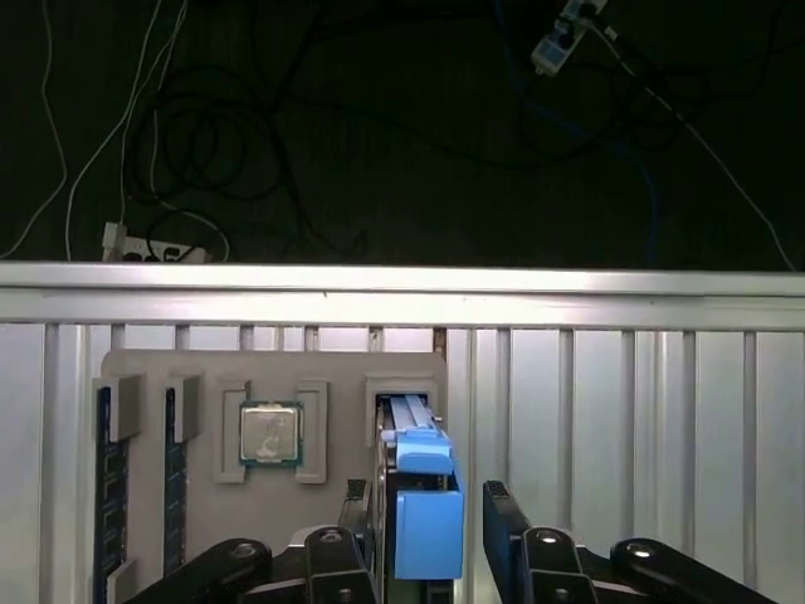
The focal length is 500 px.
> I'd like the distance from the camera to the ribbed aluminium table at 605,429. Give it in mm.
314 mm
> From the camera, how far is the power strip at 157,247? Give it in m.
1.109 m
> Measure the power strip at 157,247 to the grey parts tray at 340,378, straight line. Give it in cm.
97.2 cm
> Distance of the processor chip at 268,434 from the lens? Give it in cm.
28.8 cm
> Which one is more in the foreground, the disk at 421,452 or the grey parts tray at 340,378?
The disk
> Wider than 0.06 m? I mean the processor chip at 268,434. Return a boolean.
False
